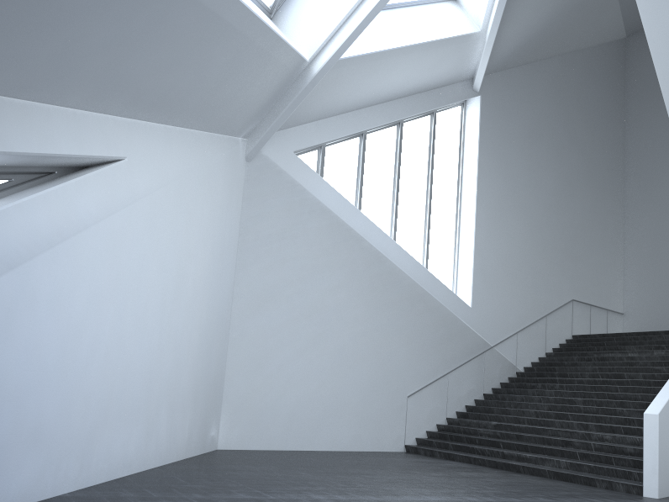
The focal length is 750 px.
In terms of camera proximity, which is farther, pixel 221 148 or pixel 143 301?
pixel 221 148

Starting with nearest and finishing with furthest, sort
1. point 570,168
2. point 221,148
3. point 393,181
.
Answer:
point 221,148
point 393,181
point 570,168

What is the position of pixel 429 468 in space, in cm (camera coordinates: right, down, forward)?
(170, 389, 1323)

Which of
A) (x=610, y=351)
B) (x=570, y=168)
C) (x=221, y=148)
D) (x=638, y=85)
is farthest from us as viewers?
(x=638, y=85)

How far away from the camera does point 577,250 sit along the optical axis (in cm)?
2360

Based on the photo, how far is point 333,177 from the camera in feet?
56.6

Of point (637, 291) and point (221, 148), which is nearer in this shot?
point (221, 148)

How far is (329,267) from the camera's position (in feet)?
52.8

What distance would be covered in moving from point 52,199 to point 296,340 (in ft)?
29.4

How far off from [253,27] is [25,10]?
444 centimetres

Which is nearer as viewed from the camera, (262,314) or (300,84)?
(300,84)

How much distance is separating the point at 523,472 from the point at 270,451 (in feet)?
15.7

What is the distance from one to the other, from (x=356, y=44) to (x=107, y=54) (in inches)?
330

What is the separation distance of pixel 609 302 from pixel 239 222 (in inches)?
600

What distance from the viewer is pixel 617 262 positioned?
2540cm

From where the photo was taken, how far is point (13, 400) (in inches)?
239

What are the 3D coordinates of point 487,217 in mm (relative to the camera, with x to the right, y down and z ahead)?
(4140, -909, 20312)

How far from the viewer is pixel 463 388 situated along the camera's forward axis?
18960 mm

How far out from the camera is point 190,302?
11.3m

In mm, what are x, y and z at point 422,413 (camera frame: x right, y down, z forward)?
(2101, 3884, 17772)

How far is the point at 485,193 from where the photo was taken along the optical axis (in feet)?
66.8

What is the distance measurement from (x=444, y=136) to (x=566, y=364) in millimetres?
6963

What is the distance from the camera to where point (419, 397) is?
17763 millimetres
